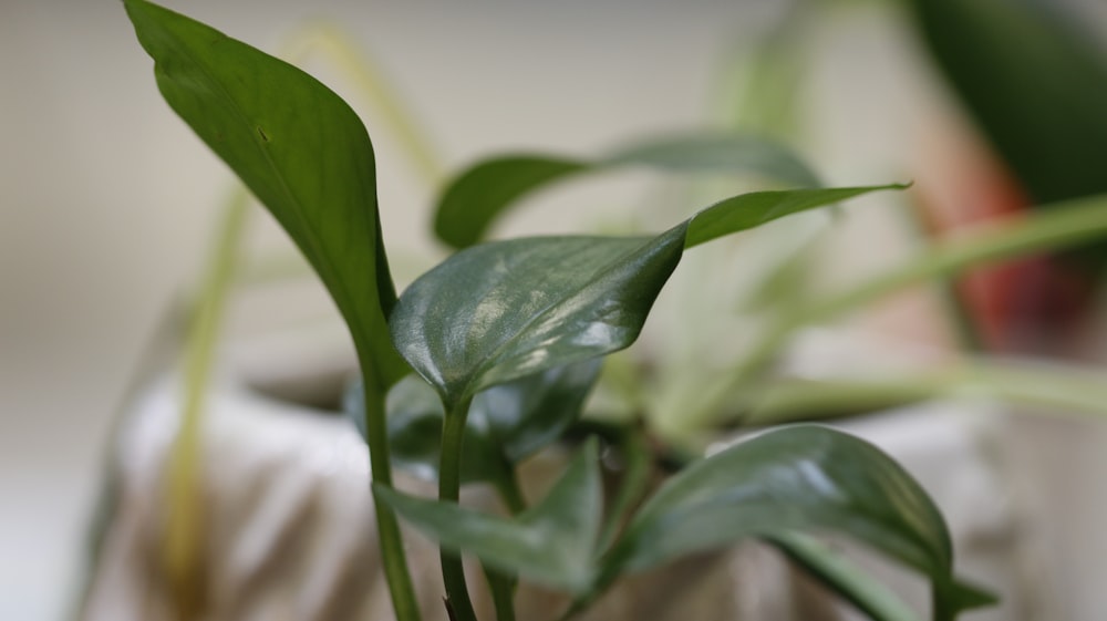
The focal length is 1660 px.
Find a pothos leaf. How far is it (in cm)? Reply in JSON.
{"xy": [558, 297], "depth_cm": 25.5}
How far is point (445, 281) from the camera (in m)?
0.263
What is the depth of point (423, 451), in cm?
30.4
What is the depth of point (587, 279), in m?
0.255
